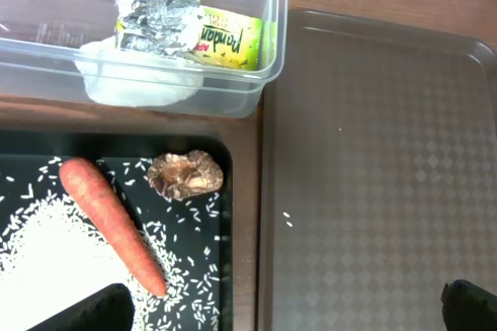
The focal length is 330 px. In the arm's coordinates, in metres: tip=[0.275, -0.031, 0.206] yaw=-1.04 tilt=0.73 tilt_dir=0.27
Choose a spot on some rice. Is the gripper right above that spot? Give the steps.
Rice: at (32, 264)
Spot straight below the gripper: (233, 275)
Error right in the image: about -0.163 m
Error up in the image: about 0.007 m
Image right, in the arm's axes = (cos(yaw), sin(yaw)) = (cos(-1.04), sin(-1.04)) = (0.506, -0.862)
Image up, in the arm's axes = (-sin(yaw), cos(yaw)) = (0.862, 0.506)
Move = error right * image right + error up * image up = -0.163 * (0.506, -0.862) + 0.007 * (0.862, 0.506) = (-0.076, 0.144) m
Target = tip + move = (0.275, -0.031) + (-0.076, 0.144) = (0.199, 0.113) m
Length of the move = sqrt((-0.076)^2 + 0.144^2) = 0.163 m
Lined up (within 0.02 m)? 0.163 >= 0.02, so no
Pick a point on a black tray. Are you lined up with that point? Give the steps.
Black tray: at (224, 233)
Spot straight below the gripper: (233, 275)
Error right in the image: about -0.010 m
Error up in the image: about 0.037 m
Image right, in the arm's axes = (cos(yaw), sin(yaw)) = (cos(-1.04), sin(-1.04)) = (0.506, -0.862)
Image up, in the arm's axes = (-sin(yaw), cos(yaw)) = (0.862, 0.506)
Move = error right * image right + error up * image up = -0.010 * (0.506, -0.862) + 0.037 * (0.862, 0.506) = (0.027, 0.027) m
Target = tip + move = (0.275, -0.031) + (0.027, 0.027) = (0.302, -0.004) m
Length of the move = sqrt(0.027^2 + 0.027^2) = 0.038 m
Lined up (within 0.02 m)? 0.038 >= 0.02, so no
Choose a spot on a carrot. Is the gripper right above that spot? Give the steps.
Carrot: at (112, 235)
Spot straight below the gripper: (233, 275)
Error right in the image: about -0.101 m
Error up in the image: about 0.031 m
Image right, in the arm's axes = (cos(yaw), sin(yaw)) = (cos(-1.04), sin(-1.04)) = (0.506, -0.862)
Image up, in the arm's axes = (-sin(yaw), cos(yaw)) = (0.862, 0.506)
Move = error right * image right + error up * image up = -0.101 * (0.506, -0.862) + 0.031 * (0.862, 0.506) = (-0.024, 0.103) m
Target = tip + move = (0.275, -0.031) + (-0.024, 0.103) = (0.251, 0.072) m
Length of the move = sqrt((-0.024)^2 + 0.103^2) = 0.106 m
Lined up (within 0.02 m)? 0.106 >= 0.02, so no
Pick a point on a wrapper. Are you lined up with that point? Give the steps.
Wrapper: at (228, 40)
Spot straight below the gripper: (233, 275)
Error right in the image: about -0.019 m
Error up in the image: about 0.216 m
Image right, in the arm's axes = (cos(yaw), sin(yaw)) = (cos(-1.04), sin(-1.04)) = (0.506, -0.862)
Image up, in the arm's axes = (-sin(yaw), cos(yaw)) = (0.862, 0.506)
Move = error right * image right + error up * image up = -0.019 * (0.506, -0.862) + 0.216 * (0.862, 0.506) = (0.177, 0.126) m
Target = tip + move = (0.275, -0.031) + (0.177, 0.126) = (0.452, 0.095) m
Length of the move = sqrt(0.177^2 + 0.126^2) = 0.217 m
Lined up (within 0.02 m)? 0.217 >= 0.02, so no
